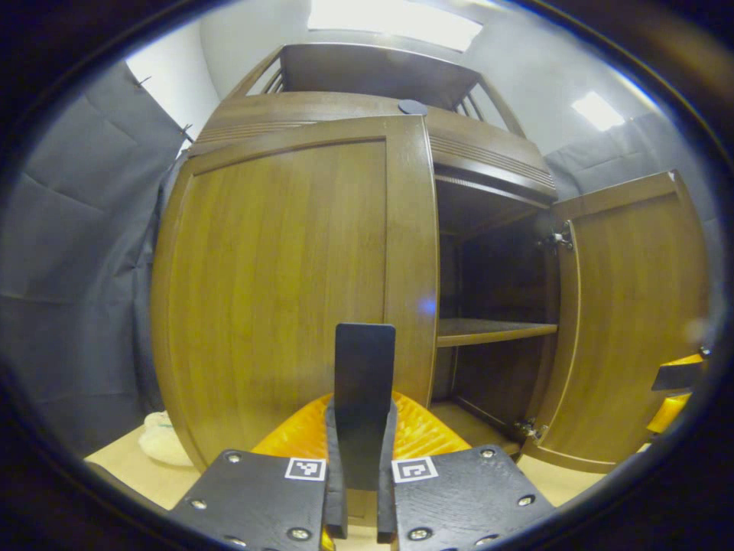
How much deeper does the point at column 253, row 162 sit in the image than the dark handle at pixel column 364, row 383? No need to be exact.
Something like 43 millimetres.
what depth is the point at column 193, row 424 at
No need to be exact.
Its depth is about 116 millimetres.
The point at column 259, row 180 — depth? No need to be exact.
The point at column 259, row 180 sits about 142 millimetres away.
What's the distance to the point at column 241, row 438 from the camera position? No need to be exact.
It's 118 millimetres away.
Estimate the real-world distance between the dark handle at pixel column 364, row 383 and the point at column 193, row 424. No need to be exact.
149 millimetres
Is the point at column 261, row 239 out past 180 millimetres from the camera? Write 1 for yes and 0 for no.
0
